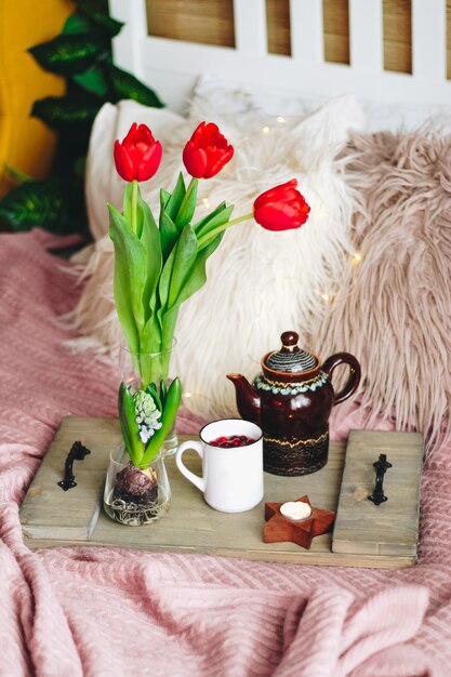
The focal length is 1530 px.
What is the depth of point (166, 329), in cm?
159.7
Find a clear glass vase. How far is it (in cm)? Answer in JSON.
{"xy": [146, 375], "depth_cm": 160.8}
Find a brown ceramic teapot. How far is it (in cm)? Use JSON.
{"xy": [294, 405], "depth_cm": 163.4}
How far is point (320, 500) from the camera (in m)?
1.63
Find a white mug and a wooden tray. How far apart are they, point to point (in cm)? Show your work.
White mug: pixel (227, 466), depth ~ 157.8 cm
Wooden tray: pixel (209, 523), depth ~ 159.4 cm
Gap in the image plane ~ 6.4 cm
Depth gap = 159.4 - 157.8 = 1.6 cm
Distance = sqrt(gap in the image plane**2 + depth gap**2) = sqrt(6.4**2 + 1.6**2) = 6.6 cm
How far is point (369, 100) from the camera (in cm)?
210.2
